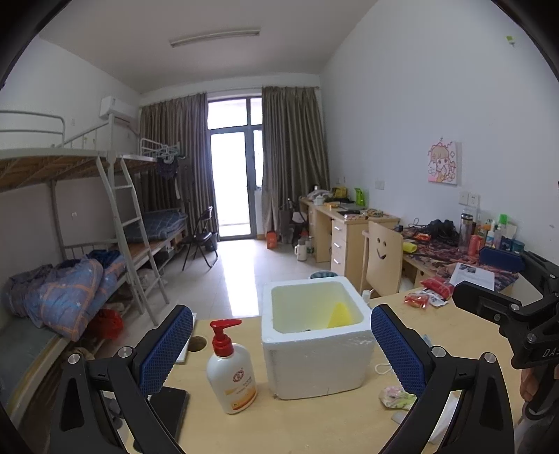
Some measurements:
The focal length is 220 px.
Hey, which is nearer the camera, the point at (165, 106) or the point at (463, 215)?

The point at (463, 215).

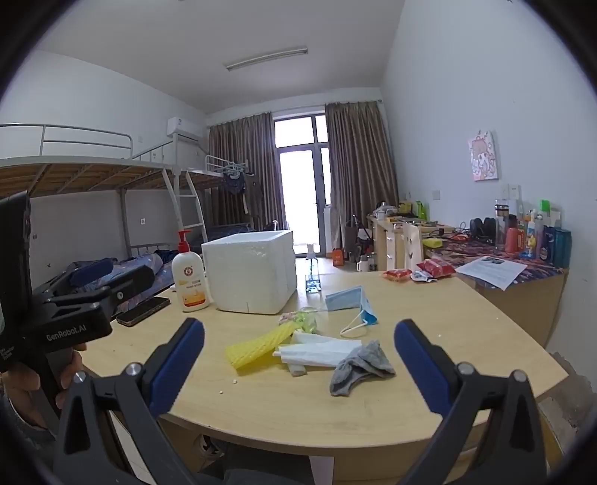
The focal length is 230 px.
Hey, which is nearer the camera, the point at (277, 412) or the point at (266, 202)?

The point at (277, 412).

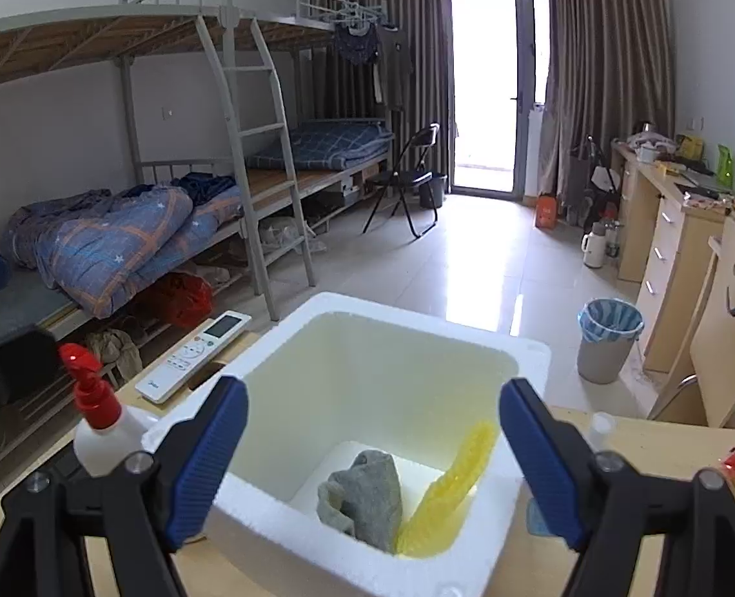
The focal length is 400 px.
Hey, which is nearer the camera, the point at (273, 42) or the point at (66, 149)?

The point at (66, 149).

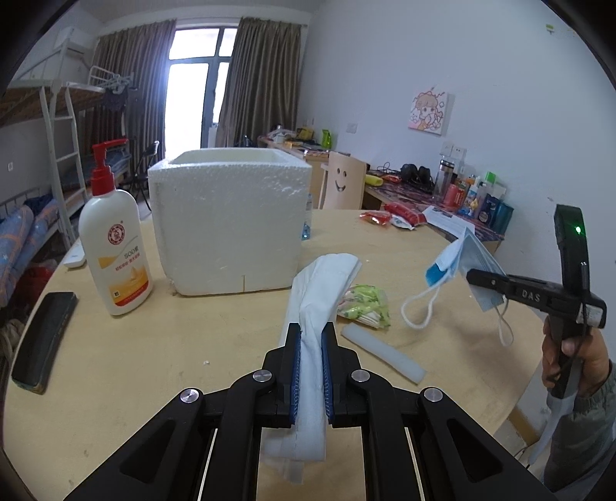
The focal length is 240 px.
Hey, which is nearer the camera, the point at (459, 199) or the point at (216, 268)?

The point at (216, 268).

